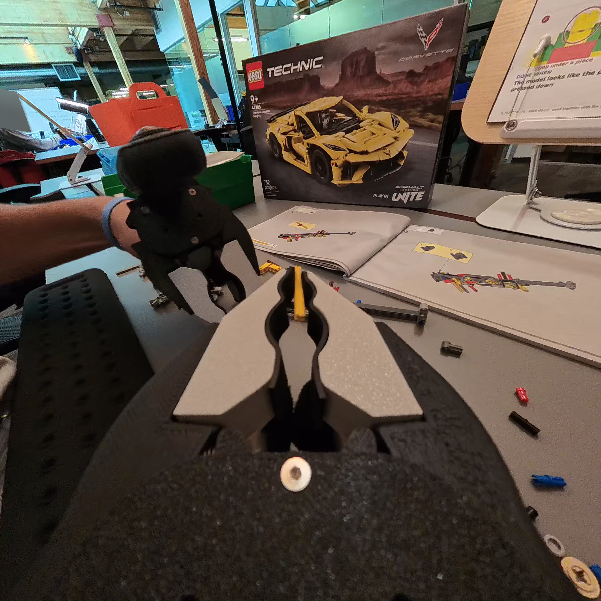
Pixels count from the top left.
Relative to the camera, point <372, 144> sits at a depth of forty-six centimetres.
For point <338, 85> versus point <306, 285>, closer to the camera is point <306, 285>.
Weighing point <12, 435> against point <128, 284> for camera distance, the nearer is point <12, 435>.
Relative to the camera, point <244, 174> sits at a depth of fifty-eight centimetres.
